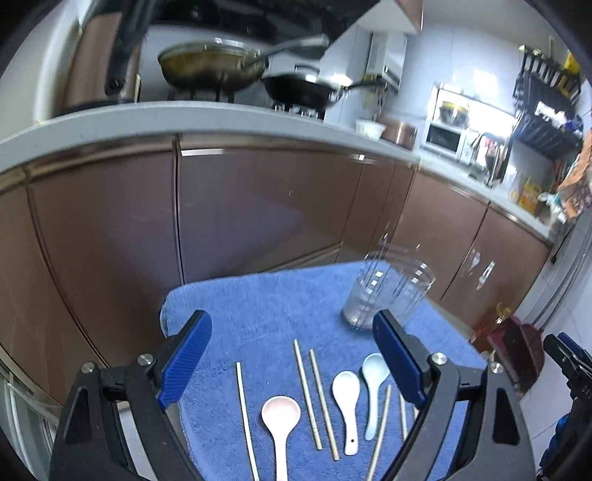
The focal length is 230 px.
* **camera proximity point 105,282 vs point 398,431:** Point 398,431
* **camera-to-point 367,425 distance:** 24 centimeters
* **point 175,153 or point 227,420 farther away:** Point 175,153
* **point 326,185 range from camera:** 60 centimeters
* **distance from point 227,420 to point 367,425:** 20 centimeters
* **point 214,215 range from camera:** 42 centimeters
